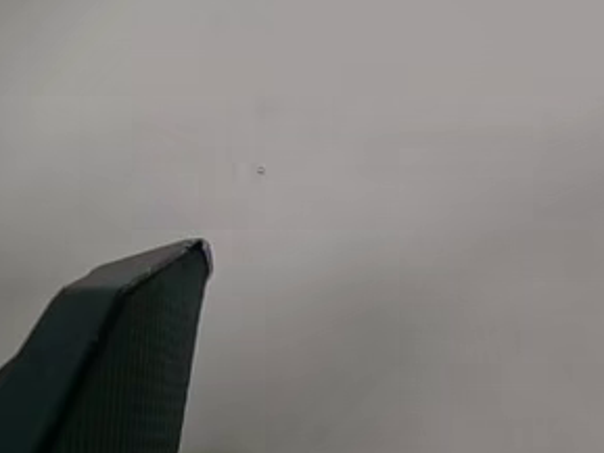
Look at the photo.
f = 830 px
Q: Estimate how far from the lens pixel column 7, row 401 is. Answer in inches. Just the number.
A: 2.6
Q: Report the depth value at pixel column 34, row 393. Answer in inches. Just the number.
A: 2.7
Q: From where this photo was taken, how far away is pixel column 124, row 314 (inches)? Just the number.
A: 3.0
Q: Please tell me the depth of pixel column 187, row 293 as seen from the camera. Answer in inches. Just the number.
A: 3.9
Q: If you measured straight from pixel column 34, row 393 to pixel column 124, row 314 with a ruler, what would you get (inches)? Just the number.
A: 0.5
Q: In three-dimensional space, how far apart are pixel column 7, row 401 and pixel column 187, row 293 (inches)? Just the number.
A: 1.3
